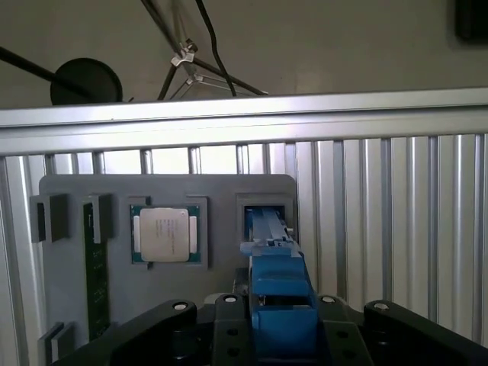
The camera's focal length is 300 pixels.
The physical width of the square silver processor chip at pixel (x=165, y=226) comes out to 3.8 centimetres.
